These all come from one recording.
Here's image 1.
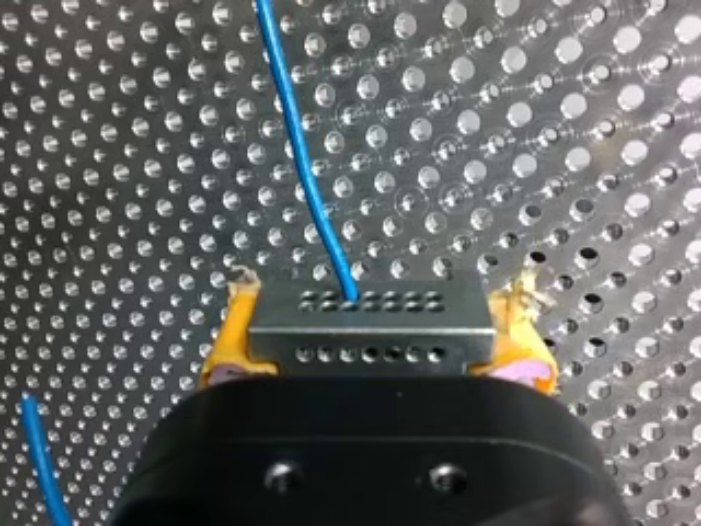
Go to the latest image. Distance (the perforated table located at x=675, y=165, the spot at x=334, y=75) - 14 cm
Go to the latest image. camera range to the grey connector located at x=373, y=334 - 11 cm
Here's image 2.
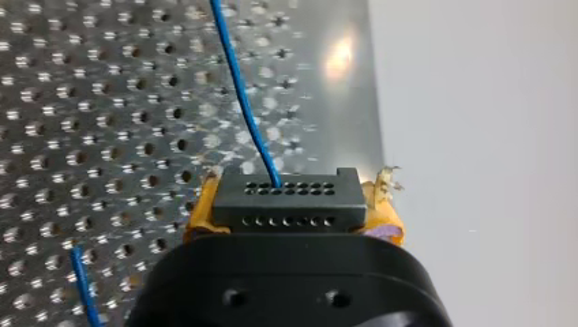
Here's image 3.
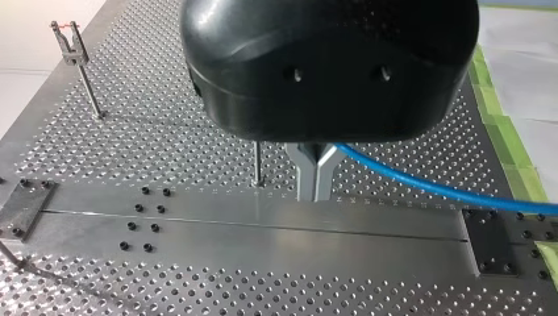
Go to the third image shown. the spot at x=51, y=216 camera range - 54 cm
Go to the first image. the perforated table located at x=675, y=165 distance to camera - 24 cm
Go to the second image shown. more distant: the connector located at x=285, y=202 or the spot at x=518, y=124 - the spot at x=518, y=124
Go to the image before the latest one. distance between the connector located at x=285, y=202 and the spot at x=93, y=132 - 18 cm
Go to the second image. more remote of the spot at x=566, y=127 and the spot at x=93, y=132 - the spot at x=566, y=127
